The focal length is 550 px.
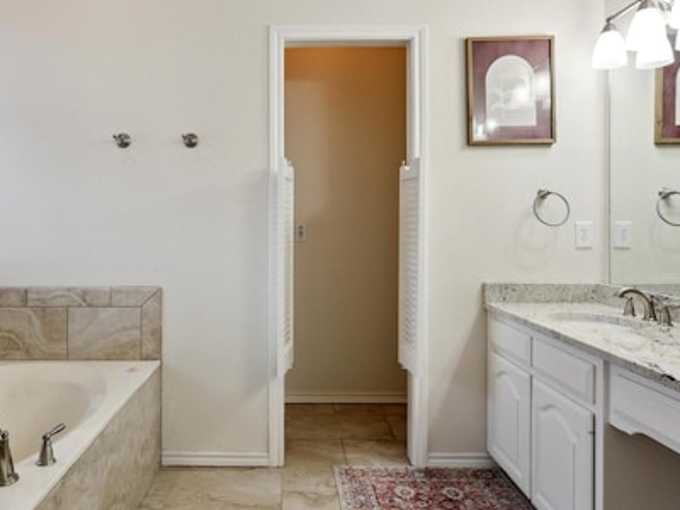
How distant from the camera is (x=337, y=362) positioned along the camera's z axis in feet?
12.2

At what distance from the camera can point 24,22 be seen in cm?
247

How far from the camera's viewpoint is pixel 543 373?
2194 millimetres

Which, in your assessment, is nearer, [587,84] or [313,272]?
[587,84]

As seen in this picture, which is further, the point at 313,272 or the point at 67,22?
the point at 313,272

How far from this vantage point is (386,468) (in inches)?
107

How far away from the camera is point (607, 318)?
239 centimetres

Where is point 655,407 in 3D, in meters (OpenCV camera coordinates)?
(0.83, 0.40, 1.61)

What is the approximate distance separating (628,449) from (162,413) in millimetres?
1919

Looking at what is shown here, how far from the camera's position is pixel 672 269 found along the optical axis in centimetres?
233

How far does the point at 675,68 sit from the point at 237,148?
1827mm

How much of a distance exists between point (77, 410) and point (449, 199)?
6.38ft

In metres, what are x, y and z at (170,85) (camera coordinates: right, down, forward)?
(-0.82, -0.82, 2.56)

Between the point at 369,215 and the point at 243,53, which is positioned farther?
the point at 369,215

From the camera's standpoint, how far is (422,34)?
2648mm

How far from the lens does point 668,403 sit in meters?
1.56

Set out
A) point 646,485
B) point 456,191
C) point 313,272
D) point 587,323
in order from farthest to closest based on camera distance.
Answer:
1. point 313,272
2. point 456,191
3. point 587,323
4. point 646,485

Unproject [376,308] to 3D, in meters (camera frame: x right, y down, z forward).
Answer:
(0.23, 0.35, 3.74)

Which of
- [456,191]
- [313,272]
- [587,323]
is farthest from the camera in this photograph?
[313,272]

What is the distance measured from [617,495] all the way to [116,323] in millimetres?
2095

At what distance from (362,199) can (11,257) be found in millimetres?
2122

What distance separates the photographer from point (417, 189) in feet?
8.45

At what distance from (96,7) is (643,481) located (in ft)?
9.45
